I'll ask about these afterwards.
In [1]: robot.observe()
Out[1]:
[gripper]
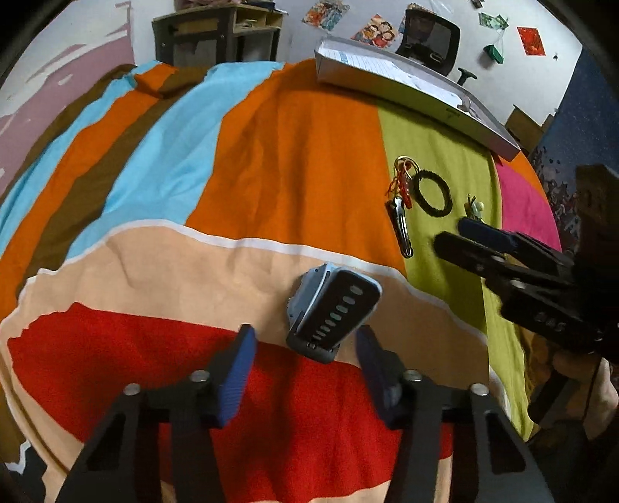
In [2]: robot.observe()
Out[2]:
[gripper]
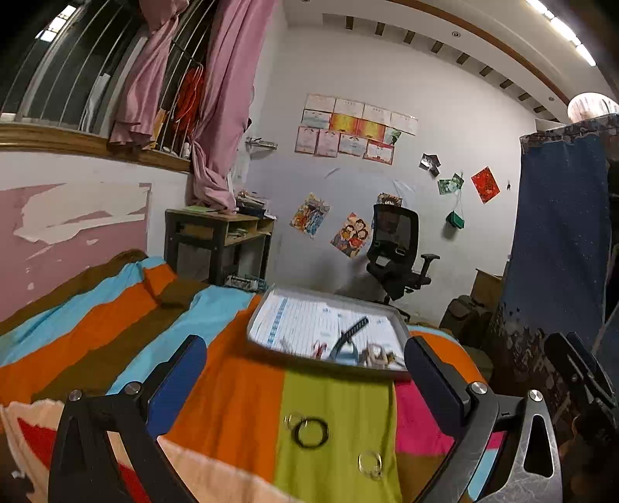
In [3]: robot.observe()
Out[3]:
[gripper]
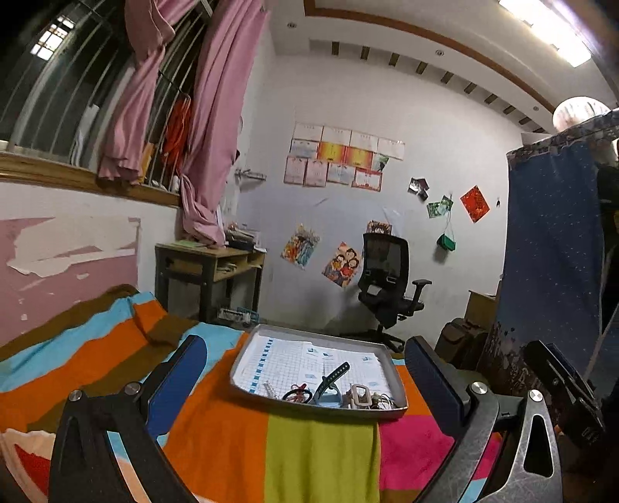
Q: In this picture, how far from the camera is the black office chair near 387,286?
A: 1706mm
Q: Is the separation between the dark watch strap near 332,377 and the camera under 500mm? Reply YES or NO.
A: YES
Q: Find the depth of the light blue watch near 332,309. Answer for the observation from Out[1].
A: 86mm
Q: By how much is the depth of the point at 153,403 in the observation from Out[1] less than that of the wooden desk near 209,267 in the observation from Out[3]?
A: 1081mm
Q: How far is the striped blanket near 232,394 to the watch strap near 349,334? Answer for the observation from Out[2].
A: 228mm
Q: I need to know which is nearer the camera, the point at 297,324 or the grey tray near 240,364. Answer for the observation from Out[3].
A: the grey tray near 240,364
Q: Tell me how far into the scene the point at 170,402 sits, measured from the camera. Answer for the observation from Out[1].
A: 62mm
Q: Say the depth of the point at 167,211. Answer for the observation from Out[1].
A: 190mm
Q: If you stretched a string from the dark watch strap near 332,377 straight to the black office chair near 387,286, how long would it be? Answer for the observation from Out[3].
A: 1439mm
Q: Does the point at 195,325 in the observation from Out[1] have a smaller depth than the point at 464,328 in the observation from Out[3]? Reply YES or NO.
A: YES
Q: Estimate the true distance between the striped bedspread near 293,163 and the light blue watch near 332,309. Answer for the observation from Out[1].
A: 168mm
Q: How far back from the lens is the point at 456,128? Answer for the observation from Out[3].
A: 2017mm
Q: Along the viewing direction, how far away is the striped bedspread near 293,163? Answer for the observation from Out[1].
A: 207mm
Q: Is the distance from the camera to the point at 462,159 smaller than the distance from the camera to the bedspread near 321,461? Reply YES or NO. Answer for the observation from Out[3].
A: NO
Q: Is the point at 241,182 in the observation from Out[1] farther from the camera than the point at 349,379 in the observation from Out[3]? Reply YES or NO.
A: NO
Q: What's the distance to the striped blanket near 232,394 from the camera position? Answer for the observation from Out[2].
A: 344mm
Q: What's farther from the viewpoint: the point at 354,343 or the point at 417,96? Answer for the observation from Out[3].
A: the point at 417,96
